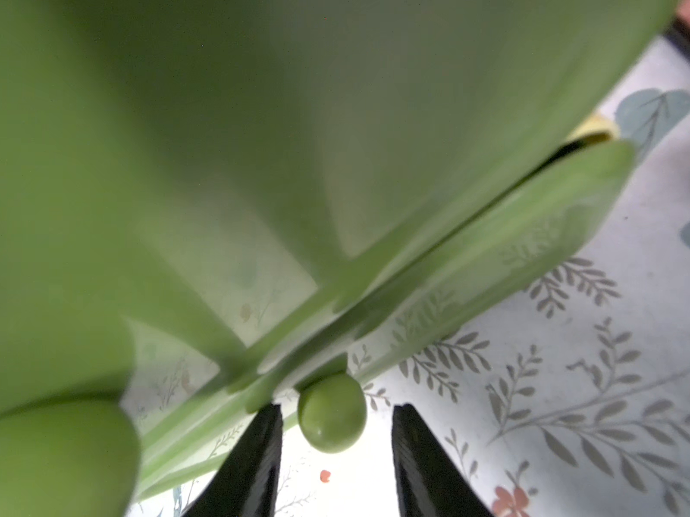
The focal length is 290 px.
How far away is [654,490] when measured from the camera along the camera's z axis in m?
0.09

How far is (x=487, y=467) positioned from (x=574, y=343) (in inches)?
2.06

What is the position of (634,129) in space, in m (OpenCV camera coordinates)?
(0.103, -0.043, 0.104)

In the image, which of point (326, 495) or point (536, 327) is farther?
point (326, 495)

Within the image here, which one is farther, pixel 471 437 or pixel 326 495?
pixel 326 495

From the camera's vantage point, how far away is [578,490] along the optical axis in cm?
9.5

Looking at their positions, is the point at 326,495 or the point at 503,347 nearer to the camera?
the point at 503,347

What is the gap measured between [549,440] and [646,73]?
0.413ft

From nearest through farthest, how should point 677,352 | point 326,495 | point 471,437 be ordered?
point 677,352, point 471,437, point 326,495

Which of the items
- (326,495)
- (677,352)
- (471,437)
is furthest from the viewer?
(326,495)

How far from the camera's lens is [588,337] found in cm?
10.0

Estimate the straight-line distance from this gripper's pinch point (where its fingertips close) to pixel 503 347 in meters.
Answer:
0.07

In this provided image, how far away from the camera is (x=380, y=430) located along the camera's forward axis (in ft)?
0.43

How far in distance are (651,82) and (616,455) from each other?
0.387 feet

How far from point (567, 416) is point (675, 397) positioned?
2.8 centimetres

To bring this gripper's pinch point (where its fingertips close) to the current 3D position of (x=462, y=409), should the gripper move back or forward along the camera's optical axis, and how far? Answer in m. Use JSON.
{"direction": "forward", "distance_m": 0.021}

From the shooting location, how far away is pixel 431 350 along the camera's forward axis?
0.13 m

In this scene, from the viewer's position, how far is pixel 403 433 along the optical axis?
90 millimetres

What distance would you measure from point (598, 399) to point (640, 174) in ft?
0.24

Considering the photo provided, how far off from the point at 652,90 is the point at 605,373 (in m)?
0.09

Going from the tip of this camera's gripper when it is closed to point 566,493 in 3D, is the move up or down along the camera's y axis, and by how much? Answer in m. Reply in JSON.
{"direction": "down", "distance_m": 0.022}

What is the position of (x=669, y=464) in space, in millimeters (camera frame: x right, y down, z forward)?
(93, 55, 86)

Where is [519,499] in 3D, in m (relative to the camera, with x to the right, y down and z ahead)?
(0.060, 0.077, 0.102)

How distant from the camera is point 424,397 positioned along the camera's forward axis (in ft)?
0.41

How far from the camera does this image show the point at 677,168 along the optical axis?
96 mm

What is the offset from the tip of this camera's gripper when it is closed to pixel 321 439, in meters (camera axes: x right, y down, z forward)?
(-0.007, 0.008, 0.003)

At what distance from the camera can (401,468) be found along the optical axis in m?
0.09
